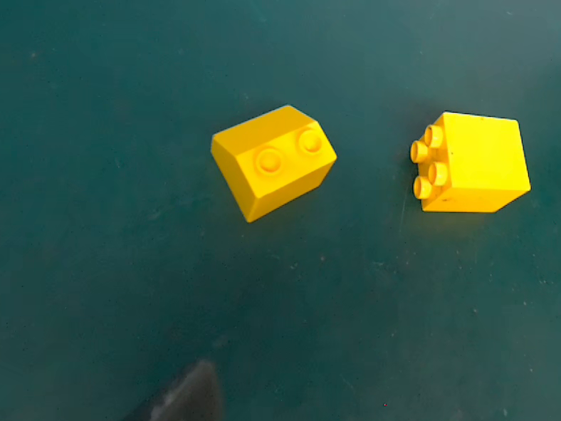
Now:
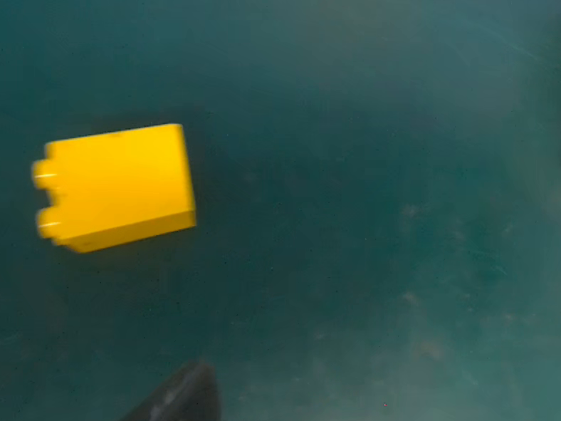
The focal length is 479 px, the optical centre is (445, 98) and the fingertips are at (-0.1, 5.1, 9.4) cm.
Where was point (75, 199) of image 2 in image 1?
[457, 159]
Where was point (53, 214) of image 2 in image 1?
[442, 167]
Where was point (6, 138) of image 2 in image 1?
[373, 109]
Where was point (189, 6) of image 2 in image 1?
[482, 39]
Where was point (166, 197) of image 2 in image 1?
[512, 174]
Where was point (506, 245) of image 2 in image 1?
out of view
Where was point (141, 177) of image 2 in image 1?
[498, 154]
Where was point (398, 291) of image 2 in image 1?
out of view
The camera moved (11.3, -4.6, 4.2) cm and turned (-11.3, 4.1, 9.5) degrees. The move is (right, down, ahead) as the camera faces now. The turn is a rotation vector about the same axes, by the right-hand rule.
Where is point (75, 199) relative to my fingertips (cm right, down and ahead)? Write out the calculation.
In image 1: (457, 159)
Lens distortion: small
Corrected for the turn = (457, 159) rotated by (11.3, -4.1, -9.5) degrees = (425, 65)
Parallax in x = 425 − 75 = 350 px
Pixels from centre = 425 − 445 = -20 px
Depth = (focal length × move right − pixels from centre × move ahead) / parallax = (479 × 11.3 − (-20) × 4.2) / 350 = (5412.7 − (-84)) / 350 = 5496.7 / 350 = 15.7 cm
Right of the camera ≈ -12.1 cm
Down from the camera ≈ 3.0 cm
From the fingertips = (right, down, depth) − fingertips = (-12.1, 3.0, 15.7) − (-0.1, 5.1, 9.4) = (-12.0, -2.1, 6.3) cm
Would the fingertips close on that exact spot? no
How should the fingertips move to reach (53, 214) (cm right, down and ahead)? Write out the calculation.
In image 1: (442, 167)
Lens distortion: small
Corrected for the turn = (442, 167) rotated by (11.3, -4.1, -9.5) degrees = (411, 75)
Parallax in x = 411 − 53 = 358 px
Pixels from centre = 411 − 445 = -34 px
Depth = (focal length × move right − pixels from centre × move ahead) / parallax = (479 × 11.3 − (-34) × 4.2) / 358 = (5412.7 − (-142.8)) / 358 = 5555.5 / 358 = 15.5 cm
Right of the camera ≈ -12.7 cm
Down from the camera ≈ 3.4 cm
From the fingertips = (right, down, depth) − fingertips = (-12.7, 3.4, 15.5) − (-0.1, 5.1, 9.4) = (-12.6, -1.7, 6.1) cm
Would the fingertips close on that exact spot? no
